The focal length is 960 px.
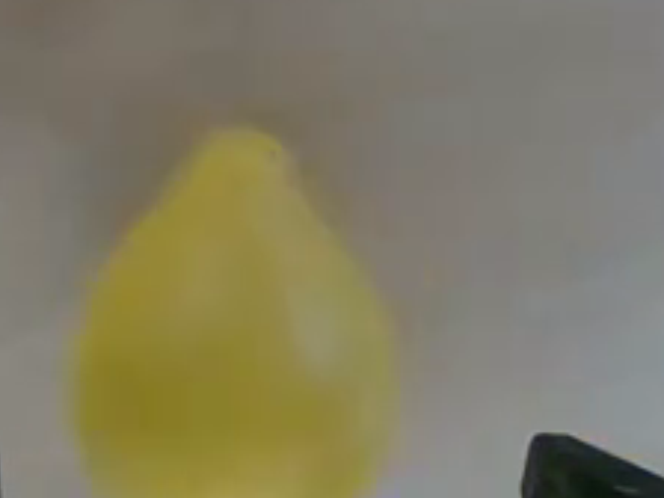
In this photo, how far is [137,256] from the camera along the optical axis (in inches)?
5.73

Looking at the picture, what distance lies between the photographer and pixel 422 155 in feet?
0.480

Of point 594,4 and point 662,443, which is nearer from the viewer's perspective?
point 594,4

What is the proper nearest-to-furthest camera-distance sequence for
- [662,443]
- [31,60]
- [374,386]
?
[31,60]
[374,386]
[662,443]

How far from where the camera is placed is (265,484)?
0.470 feet

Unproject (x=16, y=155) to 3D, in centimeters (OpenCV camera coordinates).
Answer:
(-4.7, -1.4, 13.9)

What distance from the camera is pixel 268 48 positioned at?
136 mm

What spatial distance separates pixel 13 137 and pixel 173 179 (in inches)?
0.97

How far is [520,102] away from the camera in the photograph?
144 mm

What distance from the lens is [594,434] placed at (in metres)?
0.175

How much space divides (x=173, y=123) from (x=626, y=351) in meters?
0.083

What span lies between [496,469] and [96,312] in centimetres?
7.3

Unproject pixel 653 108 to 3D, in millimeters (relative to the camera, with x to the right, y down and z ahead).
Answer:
(44, -19, 147)

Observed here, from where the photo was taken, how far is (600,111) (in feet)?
0.480

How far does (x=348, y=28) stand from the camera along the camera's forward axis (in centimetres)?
13.6

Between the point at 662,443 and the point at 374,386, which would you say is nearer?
the point at 374,386

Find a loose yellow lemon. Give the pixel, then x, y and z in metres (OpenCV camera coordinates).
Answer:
[229,348], at (-0.016, 0.015, 0.142)
